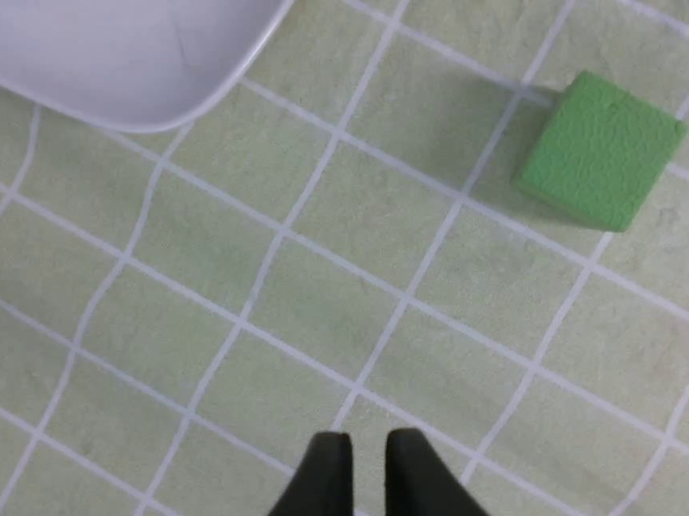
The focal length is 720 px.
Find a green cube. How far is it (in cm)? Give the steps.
Pixel: (598, 151)
Endpoints: (546, 122), (653, 186)
Span in the image = sqrt((653 - 546)**2 + (186 - 122)**2) = 125 px
Real span ~ 3.6 cm
Depth = focal length * real span / span in the image = 720 * 3.6 / 125 = 20.7 cm
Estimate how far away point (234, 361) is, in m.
0.264
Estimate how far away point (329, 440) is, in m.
0.111
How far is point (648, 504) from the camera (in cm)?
24.8
